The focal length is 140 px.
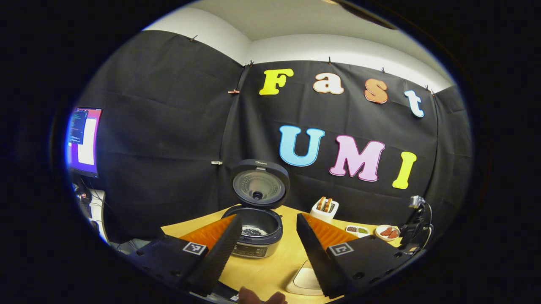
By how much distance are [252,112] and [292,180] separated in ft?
2.412

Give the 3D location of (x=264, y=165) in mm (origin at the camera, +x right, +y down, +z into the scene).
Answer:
(-23, 39, 450)

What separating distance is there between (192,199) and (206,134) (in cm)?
64.3

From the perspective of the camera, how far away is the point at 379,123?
68.8 centimetres

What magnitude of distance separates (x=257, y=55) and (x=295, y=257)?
1.965 metres

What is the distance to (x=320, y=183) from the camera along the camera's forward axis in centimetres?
89.0

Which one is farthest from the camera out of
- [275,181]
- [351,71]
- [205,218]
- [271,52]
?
[271,52]

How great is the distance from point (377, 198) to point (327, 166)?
0.477 metres

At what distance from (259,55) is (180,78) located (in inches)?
37.60

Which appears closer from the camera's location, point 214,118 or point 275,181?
point 275,181

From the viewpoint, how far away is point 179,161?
850 millimetres

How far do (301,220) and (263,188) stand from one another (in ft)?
1.327

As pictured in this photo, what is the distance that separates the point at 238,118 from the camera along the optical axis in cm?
119.5

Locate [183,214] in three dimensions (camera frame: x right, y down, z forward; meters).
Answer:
(-0.743, 0.564, 0.865)

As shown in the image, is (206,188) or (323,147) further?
(206,188)

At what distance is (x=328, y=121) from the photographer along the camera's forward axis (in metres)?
0.861

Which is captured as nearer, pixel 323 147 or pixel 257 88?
pixel 323 147

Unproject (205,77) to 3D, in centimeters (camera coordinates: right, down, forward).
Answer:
(-56.8, -76.4, 89.0)

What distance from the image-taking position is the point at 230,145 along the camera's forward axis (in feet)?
3.907

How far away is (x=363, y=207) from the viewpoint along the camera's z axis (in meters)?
0.737

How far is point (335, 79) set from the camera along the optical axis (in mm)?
810

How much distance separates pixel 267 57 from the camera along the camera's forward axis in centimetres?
110.5

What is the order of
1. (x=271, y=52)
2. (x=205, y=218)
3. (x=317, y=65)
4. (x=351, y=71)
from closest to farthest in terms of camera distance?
1. (x=205, y=218)
2. (x=351, y=71)
3. (x=317, y=65)
4. (x=271, y=52)
